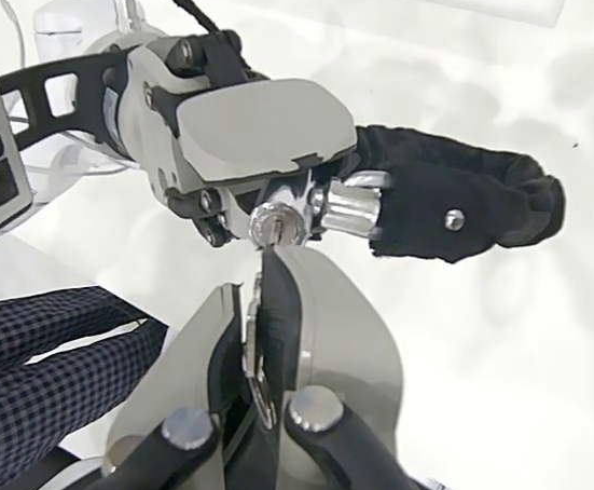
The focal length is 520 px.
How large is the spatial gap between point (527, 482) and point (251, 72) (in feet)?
1.53

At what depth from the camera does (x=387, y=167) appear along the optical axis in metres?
0.18

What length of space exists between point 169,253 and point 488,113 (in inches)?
15.47

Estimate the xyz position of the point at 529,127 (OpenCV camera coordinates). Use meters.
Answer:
(0.186, -0.094, 0.433)

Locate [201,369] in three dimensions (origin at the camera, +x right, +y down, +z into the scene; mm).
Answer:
(-20, 25, 100)

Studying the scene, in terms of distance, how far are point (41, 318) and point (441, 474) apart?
2.713 ft

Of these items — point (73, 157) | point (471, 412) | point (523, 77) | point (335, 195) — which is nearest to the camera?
point (335, 195)

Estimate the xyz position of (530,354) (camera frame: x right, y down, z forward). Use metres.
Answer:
(0.206, 0.099, 0.462)

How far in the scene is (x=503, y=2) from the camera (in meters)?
0.39

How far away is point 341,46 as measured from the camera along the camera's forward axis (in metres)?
0.49

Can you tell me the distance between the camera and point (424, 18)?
45.6 centimetres

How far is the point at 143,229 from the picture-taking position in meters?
0.65

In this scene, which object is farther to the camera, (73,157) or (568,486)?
(568,486)

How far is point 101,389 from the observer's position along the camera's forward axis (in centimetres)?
101.5

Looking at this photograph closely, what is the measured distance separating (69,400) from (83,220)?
0.44 m

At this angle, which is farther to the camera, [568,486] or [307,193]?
[568,486]

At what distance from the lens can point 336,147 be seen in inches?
7.08

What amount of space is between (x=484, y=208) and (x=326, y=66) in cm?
35.5

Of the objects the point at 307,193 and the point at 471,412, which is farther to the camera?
the point at 471,412

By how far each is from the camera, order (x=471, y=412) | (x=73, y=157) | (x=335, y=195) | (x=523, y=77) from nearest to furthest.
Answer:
(x=335, y=195) → (x=73, y=157) → (x=523, y=77) → (x=471, y=412)

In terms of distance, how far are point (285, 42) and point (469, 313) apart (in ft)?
1.03

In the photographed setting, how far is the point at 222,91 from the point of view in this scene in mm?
192

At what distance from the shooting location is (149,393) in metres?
0.10
